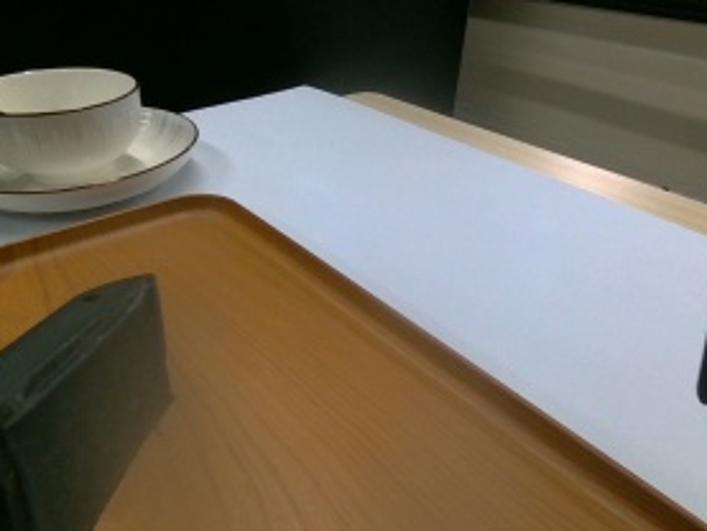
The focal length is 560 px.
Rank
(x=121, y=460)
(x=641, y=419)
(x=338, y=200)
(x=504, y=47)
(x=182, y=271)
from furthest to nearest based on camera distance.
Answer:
(x=504, y=47), (x=338, y=200), (x=182, y=271), (x=641, y=419), (x=121, y=460)

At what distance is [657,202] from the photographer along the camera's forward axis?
45.0 cm

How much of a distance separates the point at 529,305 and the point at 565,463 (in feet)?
0.355

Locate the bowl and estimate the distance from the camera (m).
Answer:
[52,118], 0.366 m

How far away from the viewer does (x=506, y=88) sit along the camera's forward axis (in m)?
1.544

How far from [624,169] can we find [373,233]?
1269 millimetres

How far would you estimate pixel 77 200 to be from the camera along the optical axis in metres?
0.374

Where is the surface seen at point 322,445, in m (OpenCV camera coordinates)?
(-0.012, 0.071, 0.221)

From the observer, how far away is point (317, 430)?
228mm

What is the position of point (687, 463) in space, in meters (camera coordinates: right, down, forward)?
(0.134, 0.079, 0.215)

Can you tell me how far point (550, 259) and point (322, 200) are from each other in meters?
0.168

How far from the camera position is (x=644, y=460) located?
8.51 inches

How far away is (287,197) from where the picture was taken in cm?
41.6

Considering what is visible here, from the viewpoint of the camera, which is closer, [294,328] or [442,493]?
[442,493]

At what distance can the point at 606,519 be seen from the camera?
19.3 cm

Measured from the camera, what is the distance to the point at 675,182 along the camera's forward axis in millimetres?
1332

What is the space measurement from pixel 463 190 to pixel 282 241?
160 millimetres

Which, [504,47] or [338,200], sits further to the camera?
[504,47]
